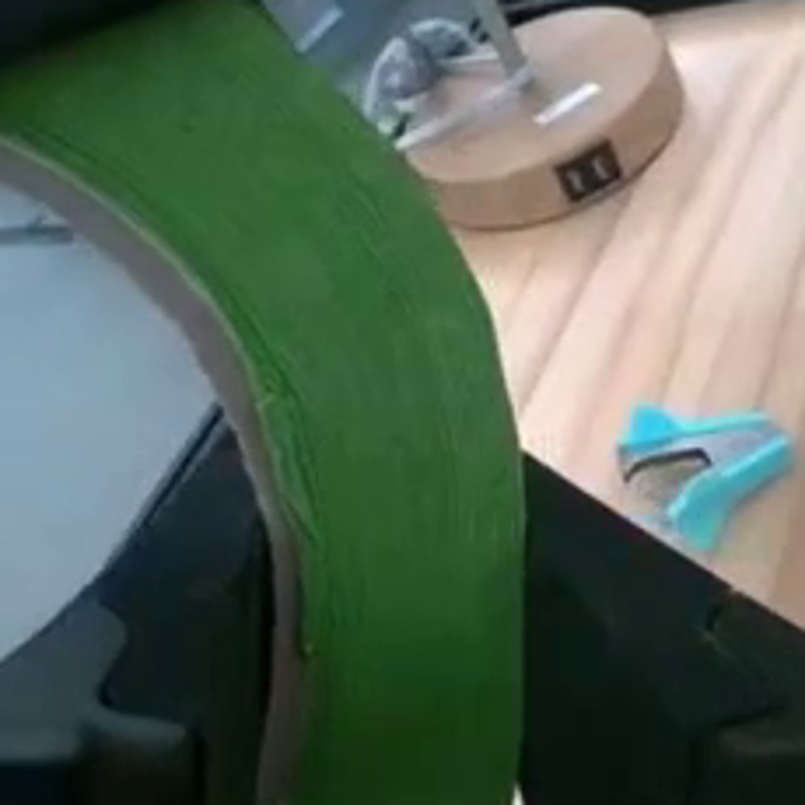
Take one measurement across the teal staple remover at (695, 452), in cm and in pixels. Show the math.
True size ≈ 4.6 cm
Endpoints: (646, 404), (744, 499)
Size in pixels = sqrt((744 - 646)^2 + (499 - 404)^2) = 136 px
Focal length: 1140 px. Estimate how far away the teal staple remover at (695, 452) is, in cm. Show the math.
Depth = focal length * true size / size in pixels = 1140 * 4.6 / 136 = 38.6 cm
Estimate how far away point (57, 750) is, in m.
0.035
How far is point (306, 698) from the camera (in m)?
0.089
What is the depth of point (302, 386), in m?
0.086
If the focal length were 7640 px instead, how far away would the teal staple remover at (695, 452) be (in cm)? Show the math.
Depth = focal length * true size / size in pixels = 7640 * 4.6 / 136 = 258.4 cm
